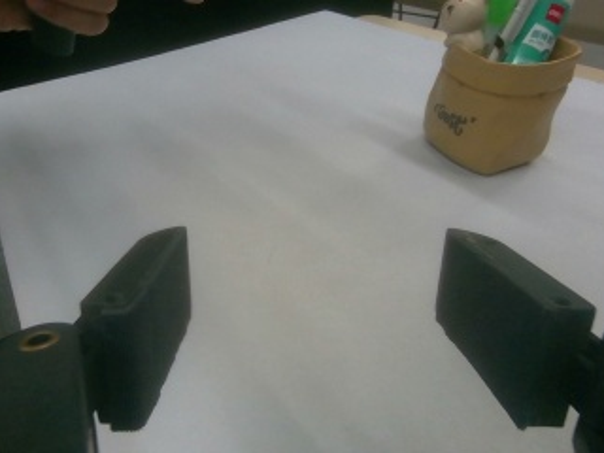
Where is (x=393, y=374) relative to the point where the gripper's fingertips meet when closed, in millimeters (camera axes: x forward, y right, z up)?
(68, 38, -58)

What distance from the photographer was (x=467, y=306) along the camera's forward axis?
9.0cm

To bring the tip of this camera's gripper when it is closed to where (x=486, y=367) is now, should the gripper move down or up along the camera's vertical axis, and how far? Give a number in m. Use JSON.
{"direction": "down", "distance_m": 0.022}

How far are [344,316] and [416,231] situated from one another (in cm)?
7.8

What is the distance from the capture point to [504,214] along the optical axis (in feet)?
0.853

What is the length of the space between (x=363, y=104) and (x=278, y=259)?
20.9cm

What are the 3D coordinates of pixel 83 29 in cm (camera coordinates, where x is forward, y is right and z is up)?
(23.5, -13.0, 11.7)

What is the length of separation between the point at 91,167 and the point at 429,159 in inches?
10.29

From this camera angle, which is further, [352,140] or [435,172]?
[352,140]

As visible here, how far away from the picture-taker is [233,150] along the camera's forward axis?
0.330m

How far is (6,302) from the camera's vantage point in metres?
1.033

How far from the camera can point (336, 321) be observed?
0.202 metres

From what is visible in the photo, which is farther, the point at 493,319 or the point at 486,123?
the point at 486,123

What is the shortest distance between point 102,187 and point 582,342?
0.301m

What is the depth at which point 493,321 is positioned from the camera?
8.2 cm

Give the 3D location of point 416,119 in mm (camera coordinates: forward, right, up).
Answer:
(357, 97, 91)

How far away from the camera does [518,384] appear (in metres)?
0.076

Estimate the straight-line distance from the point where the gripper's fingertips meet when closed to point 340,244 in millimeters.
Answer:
132

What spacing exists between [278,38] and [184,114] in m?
0.225

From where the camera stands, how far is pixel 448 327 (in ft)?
0.320

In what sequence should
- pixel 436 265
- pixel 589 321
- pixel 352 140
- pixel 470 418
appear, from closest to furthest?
pixel 589 321 < pixel 470 418 < pixel 436 265 < pixel 352 140

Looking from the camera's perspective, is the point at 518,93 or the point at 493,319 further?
the point at 518,93

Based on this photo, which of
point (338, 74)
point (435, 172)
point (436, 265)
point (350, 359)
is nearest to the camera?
point (350, 359)

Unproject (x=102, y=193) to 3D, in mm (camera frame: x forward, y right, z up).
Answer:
(289, -145, 24)

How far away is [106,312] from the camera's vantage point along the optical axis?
0.064 metres

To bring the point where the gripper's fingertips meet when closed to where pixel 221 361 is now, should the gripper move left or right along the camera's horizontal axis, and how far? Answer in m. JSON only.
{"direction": "left", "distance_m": 0.039}

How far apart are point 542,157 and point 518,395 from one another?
0.917ft
